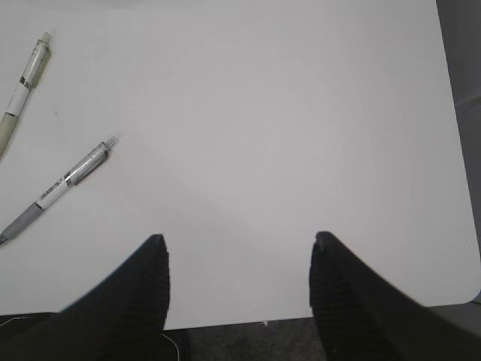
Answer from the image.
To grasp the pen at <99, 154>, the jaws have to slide left.
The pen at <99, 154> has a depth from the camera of 37 cm.
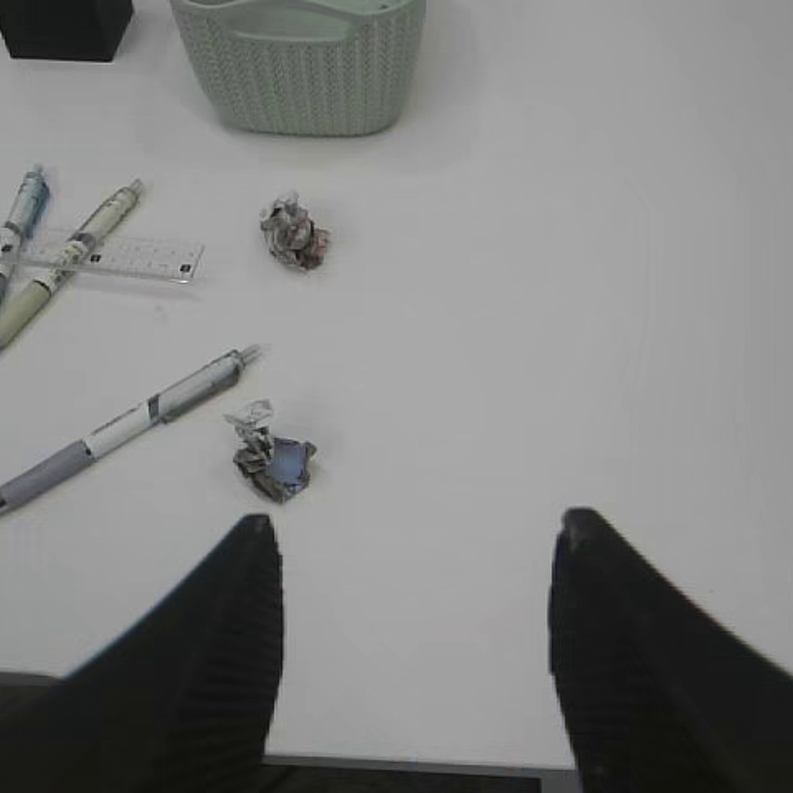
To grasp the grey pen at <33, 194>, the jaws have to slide left.
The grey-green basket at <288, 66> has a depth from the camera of 48 cm.
